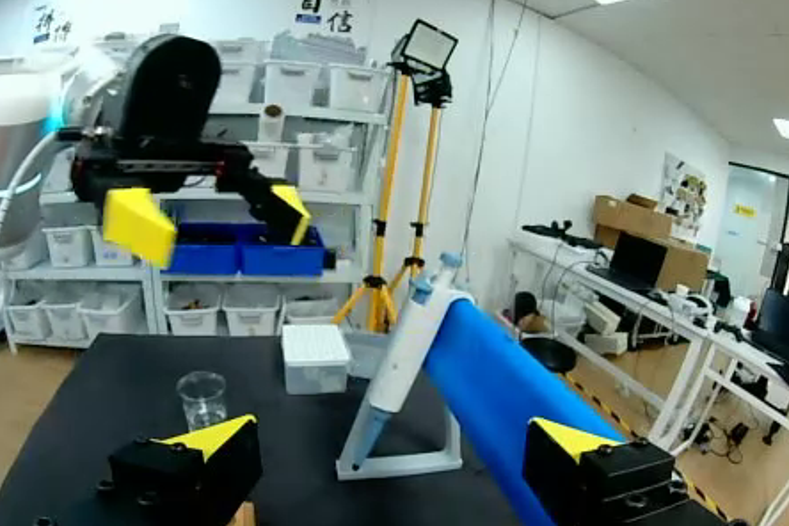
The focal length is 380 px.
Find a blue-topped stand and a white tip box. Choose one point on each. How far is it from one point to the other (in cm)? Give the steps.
Blue-topped stand: pixel (494, 400), depth ≈ 21.9 cm
White tip box: pixel (313, 356), depth ≈ 58.1 cm
Difference across the image ≈ 19.4 cm
Depth difference = 58.1 − 21.9 = 36.2 cm
Straight-line distance = √(difference across the image² + depth difference²) = √(19.4² + 36.2²) = 41.1 cm
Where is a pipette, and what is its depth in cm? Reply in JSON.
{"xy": [397, 359], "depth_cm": 30.3}
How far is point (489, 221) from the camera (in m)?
2.726
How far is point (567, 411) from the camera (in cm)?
16.8
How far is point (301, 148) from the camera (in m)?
1.636
